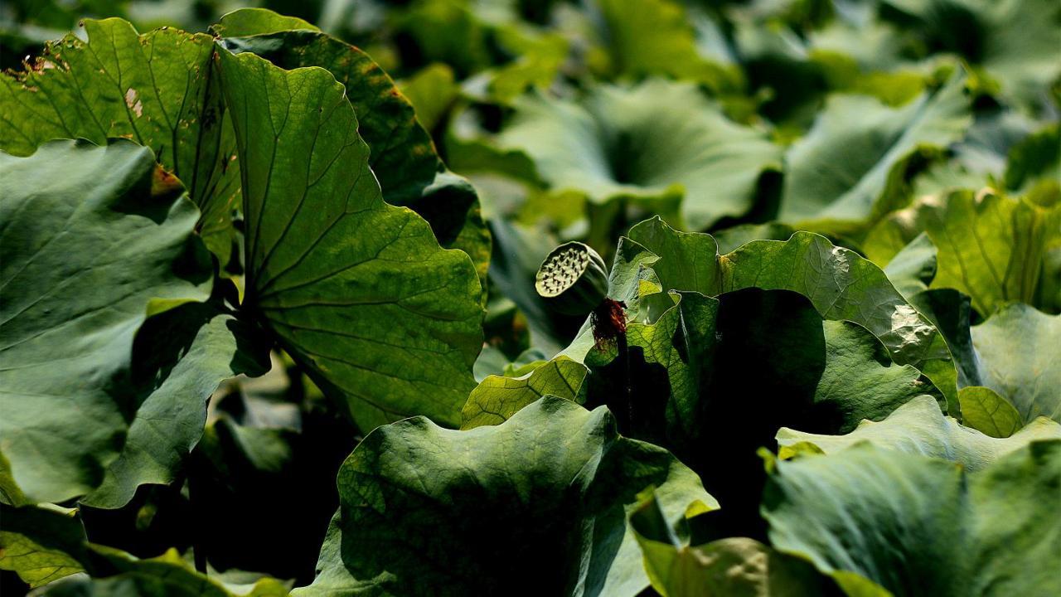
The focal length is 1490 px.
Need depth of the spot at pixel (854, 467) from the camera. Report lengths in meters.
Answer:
1.29 meters, roughly.
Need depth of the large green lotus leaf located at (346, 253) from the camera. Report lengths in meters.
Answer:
1.63 meters, roughly.
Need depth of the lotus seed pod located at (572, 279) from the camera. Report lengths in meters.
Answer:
1.42 meters, roughly.
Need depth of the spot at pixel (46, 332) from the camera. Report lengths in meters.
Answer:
1.43 meters, roughly.
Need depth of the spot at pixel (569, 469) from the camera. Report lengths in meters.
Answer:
1.44 meters, roughly.
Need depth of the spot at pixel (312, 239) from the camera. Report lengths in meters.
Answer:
1.63 meters, roughly.
